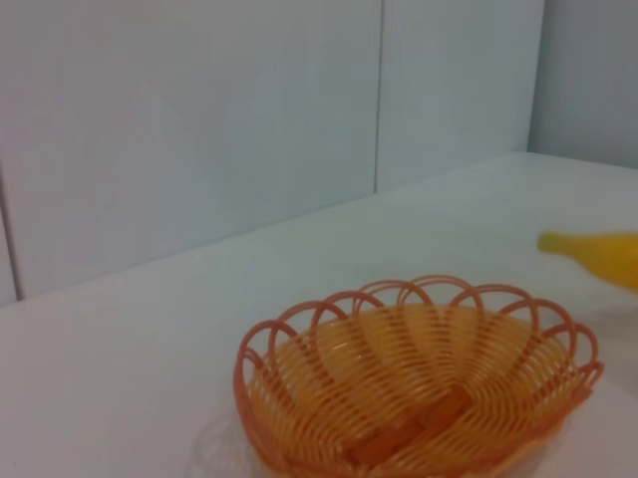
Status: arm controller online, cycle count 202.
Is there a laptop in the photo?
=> No, there isn't.
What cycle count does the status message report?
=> 202 cycles
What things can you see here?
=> An orange woven basket with a reddish-brown strip in it, and part of a yellow object that looks like a banana, on a white surface with pale panels behind.
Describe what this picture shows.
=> A woven basket with a looped rim sits on a white surface in front of pale panels, with a blurry yellow object partly in view at the right edge.
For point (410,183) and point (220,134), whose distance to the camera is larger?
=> Point (410,183)
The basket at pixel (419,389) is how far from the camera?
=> 307 millimeters
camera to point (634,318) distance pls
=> 401 millimeters
